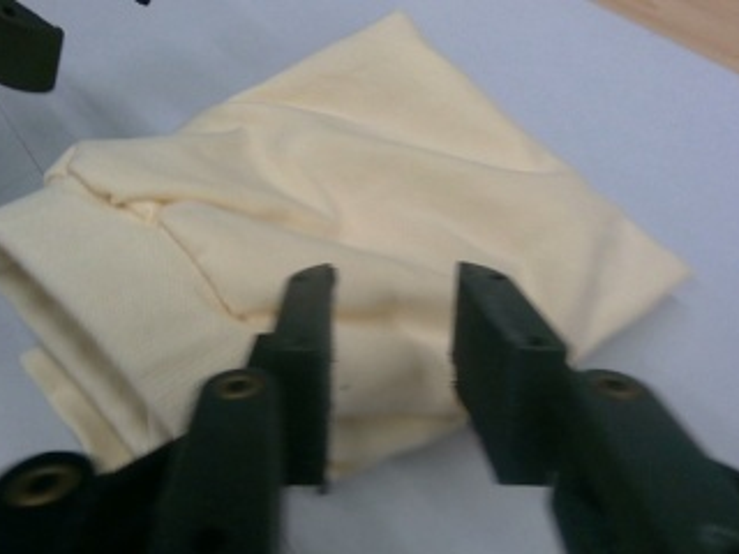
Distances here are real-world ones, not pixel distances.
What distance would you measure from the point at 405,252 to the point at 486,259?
28 millimetres

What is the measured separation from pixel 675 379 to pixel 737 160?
11.8cm

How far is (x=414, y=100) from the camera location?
0.665ft

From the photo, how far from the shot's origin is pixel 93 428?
0.173 meters

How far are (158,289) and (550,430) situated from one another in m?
0.109

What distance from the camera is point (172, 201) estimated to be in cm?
16.5

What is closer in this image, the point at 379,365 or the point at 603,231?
the point at 379,365

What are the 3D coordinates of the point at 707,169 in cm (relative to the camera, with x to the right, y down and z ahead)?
(15.4, -4.9, 23.5)

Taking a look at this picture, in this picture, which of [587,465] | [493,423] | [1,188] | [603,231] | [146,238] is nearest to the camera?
[587,465]

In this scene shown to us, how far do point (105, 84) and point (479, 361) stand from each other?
286 mm

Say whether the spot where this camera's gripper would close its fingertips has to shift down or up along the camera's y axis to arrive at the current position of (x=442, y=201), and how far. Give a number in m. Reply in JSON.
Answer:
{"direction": "up", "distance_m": 0.033}

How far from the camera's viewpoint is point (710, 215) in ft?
0.730

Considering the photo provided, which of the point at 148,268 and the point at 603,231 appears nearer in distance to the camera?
the point at 148,268

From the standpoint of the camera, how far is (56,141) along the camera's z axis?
10.21 inches

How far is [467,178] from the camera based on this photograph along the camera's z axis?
183 mm

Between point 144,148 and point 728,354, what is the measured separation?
0.228m

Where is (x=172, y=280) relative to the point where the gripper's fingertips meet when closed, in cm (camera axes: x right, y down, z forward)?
(-6.1, -0.5, 3.0)

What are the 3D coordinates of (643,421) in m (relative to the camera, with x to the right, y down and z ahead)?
(0.034, 0.018, 0.063)

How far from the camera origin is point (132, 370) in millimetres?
120

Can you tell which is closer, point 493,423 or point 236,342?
point 493,423

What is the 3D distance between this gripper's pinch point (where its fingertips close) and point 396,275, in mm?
40

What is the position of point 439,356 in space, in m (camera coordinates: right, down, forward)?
(0.021, 0.024, 0.154)

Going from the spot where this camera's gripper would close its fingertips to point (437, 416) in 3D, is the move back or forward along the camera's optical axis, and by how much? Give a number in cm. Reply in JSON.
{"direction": "forward", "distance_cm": 5.2}

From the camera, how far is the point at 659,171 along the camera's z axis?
0.235 meters

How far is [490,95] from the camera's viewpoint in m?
0.263

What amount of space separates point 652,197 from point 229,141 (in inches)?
7.25

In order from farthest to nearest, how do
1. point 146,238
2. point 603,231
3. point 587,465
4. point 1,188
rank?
point 1,188, point 603,231, point 146,238, point 587,465
